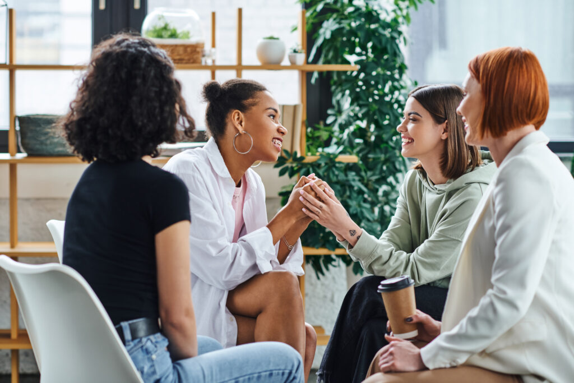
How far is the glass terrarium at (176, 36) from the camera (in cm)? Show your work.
Edge pixels: (142, 35), (203, 35)
Actual span ≈ 21.1 cm
Span in the image = 203 − 142 = 61 px
Focal length ≈ 1360 px
Distance from the camera = focal length × actual span ÷ span in the image = 1360 × 21.1 ÷ 61 = 470.4 cm
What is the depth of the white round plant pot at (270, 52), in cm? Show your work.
Edge pixels: (256, 50), (285, 50)
Actual span ≈ 10.2 cm
Span in the image = 285 − 256 = 29 px
Distance from the camera = focal length × actual span ÷ span in the image = 1360 × 10.2 ÷ 29 = 478.3 cm
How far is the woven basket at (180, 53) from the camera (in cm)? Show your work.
Edge pixels: (157, 45), (204, 44)
Actual span ≈ 16.1 cm
Span in the image = √((204 − 157)² + (45 − 44)²) = 47 px
Distance from the camera = focal length × actual span ÷ span in the image = 1360 × 16.1 ÷ 47 = 465.9 cm
